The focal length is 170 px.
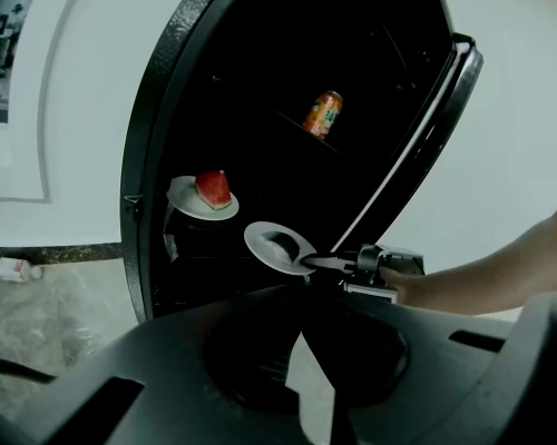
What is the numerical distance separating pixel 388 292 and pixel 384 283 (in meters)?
0.052

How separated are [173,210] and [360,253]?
0.283 meters

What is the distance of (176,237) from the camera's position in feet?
0.773

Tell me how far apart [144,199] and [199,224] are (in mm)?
147

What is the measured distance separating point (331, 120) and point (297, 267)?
0.304 meters

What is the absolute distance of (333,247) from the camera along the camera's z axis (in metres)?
0.362

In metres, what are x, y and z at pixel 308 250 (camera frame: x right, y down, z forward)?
(0.055, 0.054, 0.314)

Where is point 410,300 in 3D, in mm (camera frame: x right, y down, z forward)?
(144, 92, 148)

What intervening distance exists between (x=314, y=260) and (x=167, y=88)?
10.73 inches

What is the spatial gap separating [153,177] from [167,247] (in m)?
0.149

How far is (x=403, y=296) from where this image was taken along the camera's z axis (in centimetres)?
15.5

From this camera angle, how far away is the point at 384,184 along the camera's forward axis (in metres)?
0.280

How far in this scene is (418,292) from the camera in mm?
147

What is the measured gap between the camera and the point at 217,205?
1.021 ft

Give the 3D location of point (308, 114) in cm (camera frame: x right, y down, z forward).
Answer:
(6.4, -24.9, 33.5)

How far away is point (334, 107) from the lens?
0.291 m

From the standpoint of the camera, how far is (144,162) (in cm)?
11.5

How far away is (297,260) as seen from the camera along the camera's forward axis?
11.45 inches
